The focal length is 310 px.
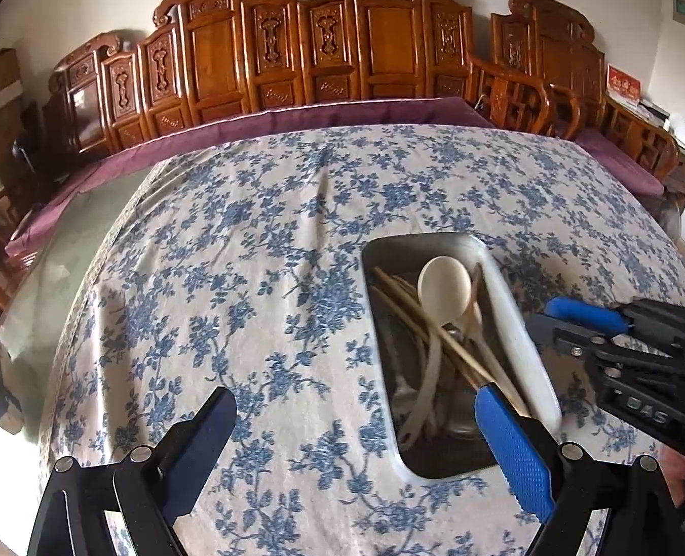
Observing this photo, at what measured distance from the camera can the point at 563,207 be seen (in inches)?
16.29

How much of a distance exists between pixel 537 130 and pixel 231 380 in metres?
0.957

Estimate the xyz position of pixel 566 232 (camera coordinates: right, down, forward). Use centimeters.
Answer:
(32.7, -7.4, 37.1)

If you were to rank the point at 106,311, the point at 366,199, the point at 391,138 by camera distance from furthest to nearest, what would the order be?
the point at 391,138
the point at 366,199
the point at 106,311

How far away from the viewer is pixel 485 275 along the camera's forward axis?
28.0 centimetres

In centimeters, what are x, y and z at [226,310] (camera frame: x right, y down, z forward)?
(-12.2, 3.3, 31.1)

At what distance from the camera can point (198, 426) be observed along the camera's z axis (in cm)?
8.4

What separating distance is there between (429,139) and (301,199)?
1.018 ft

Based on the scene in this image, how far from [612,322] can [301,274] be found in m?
0.287

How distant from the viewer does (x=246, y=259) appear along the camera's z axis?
0.356m

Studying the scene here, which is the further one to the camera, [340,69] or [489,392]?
[340,69]

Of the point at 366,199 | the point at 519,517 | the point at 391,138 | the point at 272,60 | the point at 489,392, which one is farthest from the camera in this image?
the point at 272,60

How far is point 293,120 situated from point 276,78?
0.942ft

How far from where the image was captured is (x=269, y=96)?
109.5cm

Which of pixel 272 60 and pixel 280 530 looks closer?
pixel 280 530

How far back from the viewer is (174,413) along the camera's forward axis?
0.236m

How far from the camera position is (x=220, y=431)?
3.79 inches

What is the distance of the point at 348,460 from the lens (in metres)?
0.208

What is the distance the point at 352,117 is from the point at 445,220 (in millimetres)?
744

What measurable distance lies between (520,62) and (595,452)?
151.2cm

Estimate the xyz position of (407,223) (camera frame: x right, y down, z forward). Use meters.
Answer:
(0.081, -0.069, 0.386)

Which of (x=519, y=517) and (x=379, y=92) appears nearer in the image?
(x=519, y=517)

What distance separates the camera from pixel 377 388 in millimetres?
246
